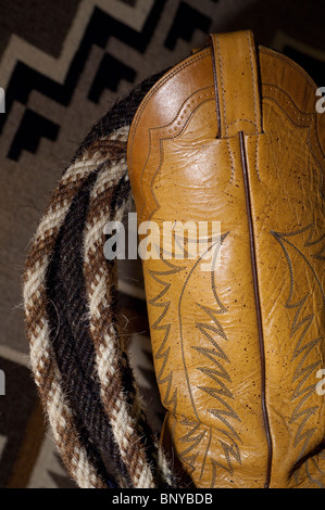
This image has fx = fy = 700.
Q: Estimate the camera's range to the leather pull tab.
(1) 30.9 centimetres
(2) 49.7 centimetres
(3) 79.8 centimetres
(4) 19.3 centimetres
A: 2
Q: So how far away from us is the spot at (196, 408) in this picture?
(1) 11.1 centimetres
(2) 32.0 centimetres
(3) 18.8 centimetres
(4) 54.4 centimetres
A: 4
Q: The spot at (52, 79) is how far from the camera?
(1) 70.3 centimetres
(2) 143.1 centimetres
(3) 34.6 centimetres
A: 1
